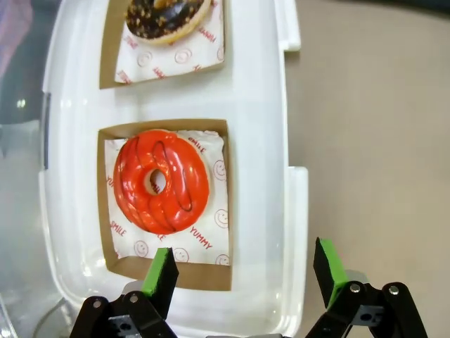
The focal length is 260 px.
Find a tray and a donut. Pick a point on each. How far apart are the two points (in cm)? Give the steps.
Tray: pixel (244, 93), depth ≈ 22.0 cm
Donut: pixel (164, 213), depth ≈ 20.3 cm
Gap across the image ≈ 12.3 cm
Depth gap = 22.0 - 20.3 = 1.7 cm
Distance = sqrt(gap across the image^2 + depth gap^2) = sqrt(12.3^2 + 1.7^2) = 12.4 cm
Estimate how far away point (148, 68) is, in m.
0.24
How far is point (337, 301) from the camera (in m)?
0.08
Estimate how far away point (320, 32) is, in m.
0.21
